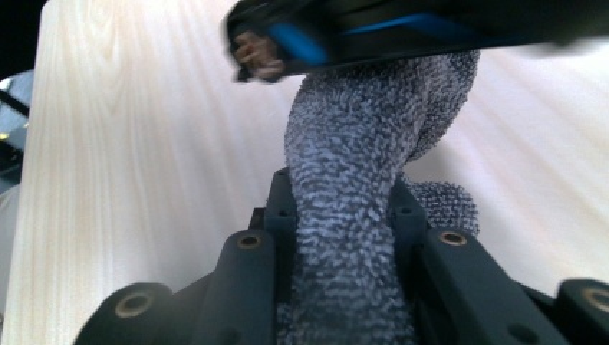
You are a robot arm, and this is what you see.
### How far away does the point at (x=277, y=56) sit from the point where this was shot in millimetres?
93

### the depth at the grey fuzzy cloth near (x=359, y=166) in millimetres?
74

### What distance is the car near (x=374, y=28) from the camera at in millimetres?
74

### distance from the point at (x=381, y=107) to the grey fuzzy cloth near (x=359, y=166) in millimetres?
17

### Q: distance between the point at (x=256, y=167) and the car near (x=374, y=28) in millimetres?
127

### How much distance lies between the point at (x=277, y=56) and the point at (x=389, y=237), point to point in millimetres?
61

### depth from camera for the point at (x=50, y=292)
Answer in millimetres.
169

